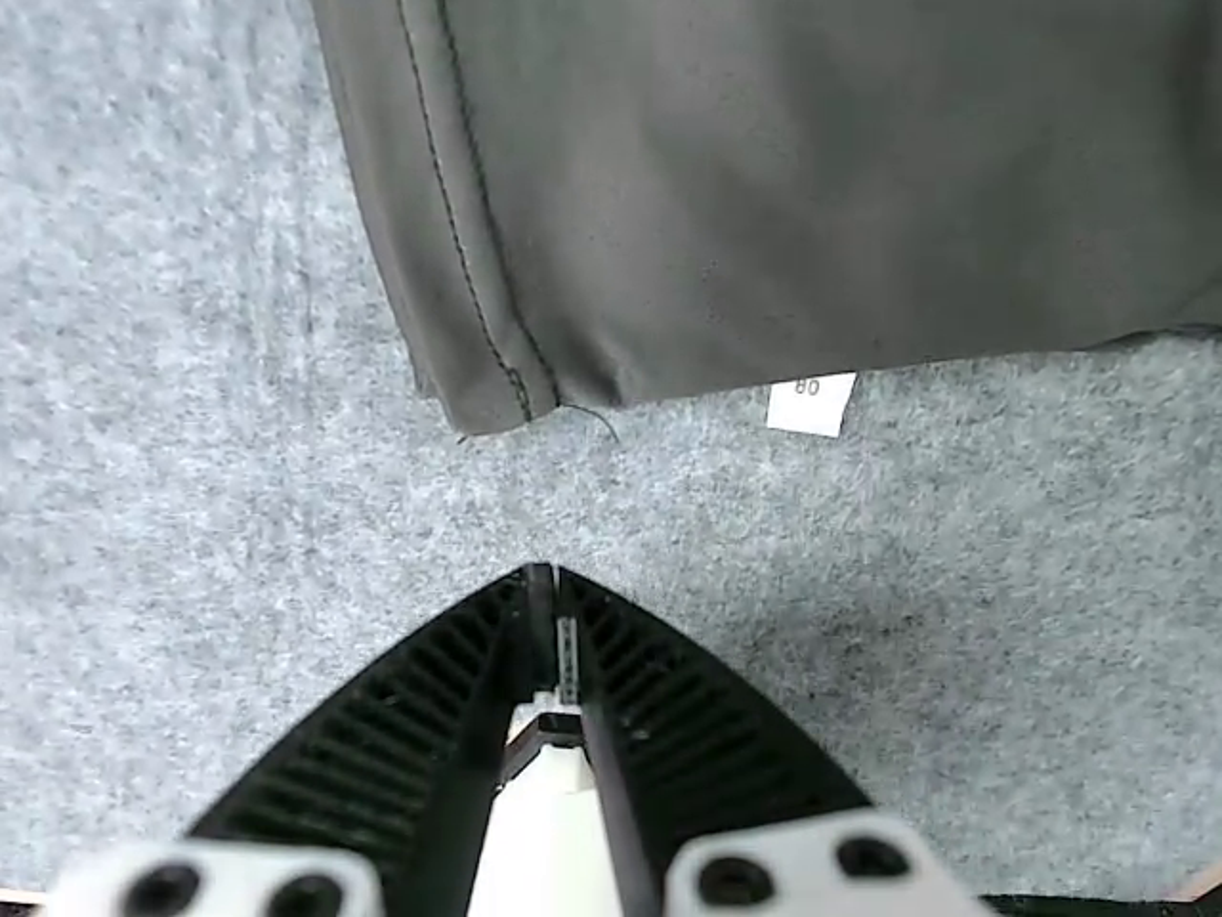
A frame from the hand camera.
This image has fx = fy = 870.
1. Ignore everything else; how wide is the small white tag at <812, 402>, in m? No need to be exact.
Roughly 0.01 metres.
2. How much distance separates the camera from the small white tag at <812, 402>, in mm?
Approximately 180 millimetres.
